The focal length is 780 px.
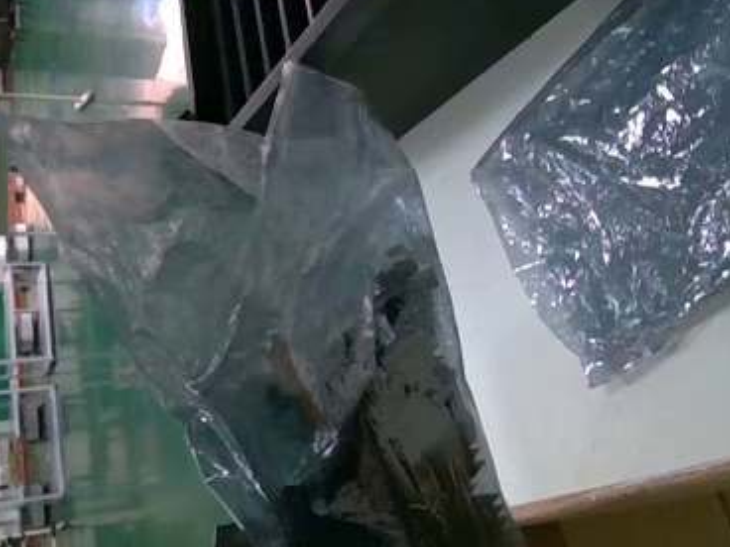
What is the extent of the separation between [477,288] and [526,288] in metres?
0.065

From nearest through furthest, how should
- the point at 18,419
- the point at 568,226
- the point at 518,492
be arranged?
the point at 568,226 < the point at 518,492 < the point at 18,419

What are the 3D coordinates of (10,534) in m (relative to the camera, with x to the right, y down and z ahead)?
(-2.595, 1.928, 5.521)

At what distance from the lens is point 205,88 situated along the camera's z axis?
0.675 metres

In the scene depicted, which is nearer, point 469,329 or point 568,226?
point 568,226

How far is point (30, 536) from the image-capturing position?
18.107 feet

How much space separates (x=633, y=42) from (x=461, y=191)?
0.586 ft

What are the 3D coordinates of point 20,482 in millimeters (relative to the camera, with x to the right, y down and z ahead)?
(-2585, 1586, 5656)

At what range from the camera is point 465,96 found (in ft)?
1.929

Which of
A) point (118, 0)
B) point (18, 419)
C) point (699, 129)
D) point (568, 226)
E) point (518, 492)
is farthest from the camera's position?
point (18, 419)

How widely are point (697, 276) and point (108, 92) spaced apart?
4633 mm

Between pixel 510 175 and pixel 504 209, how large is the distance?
2.3 cm

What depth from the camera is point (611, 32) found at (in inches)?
18.26

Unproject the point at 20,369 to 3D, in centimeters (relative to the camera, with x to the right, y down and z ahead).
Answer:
(-261.8, 74.3, 569.6)

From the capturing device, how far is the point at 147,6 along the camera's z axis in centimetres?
390.9

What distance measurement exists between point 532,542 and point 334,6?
0.351m

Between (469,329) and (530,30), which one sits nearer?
(530,30)

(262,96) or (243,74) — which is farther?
(243,74)

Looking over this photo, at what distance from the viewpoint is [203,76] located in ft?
2.226

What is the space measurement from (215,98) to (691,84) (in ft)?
1.294

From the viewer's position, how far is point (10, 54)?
6883mm

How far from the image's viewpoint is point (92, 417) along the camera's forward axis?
495.5 centimetres

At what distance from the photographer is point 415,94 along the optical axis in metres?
0.582
